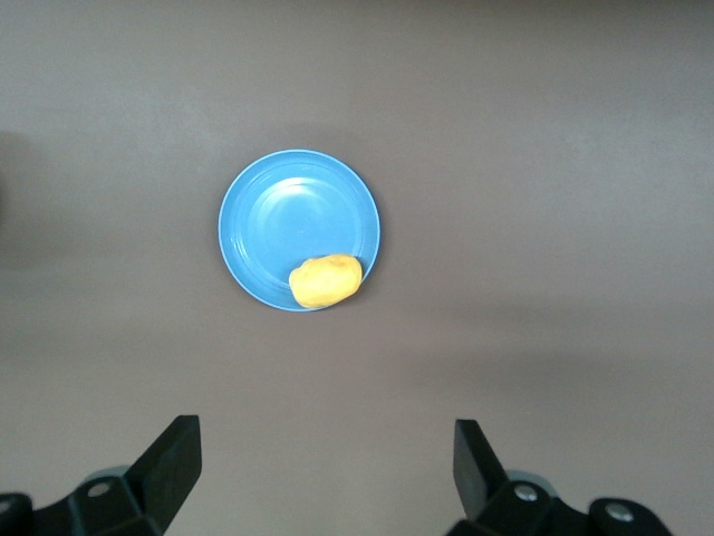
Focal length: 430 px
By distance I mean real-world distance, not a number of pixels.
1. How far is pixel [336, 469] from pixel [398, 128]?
Approximately 18.5 inches
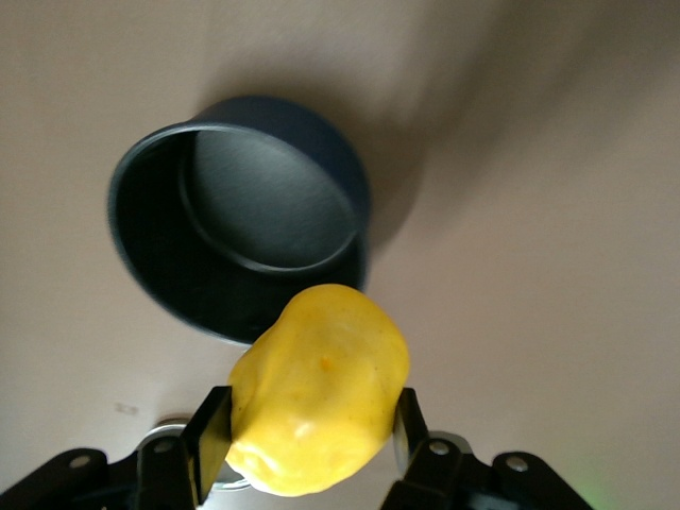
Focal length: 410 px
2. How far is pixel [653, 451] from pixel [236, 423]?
Approximately 19.5 inches
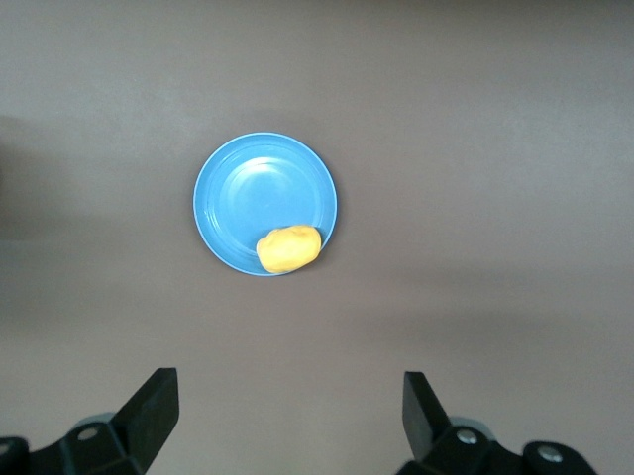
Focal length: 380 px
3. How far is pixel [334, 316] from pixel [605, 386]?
Approximately 17.4 inches
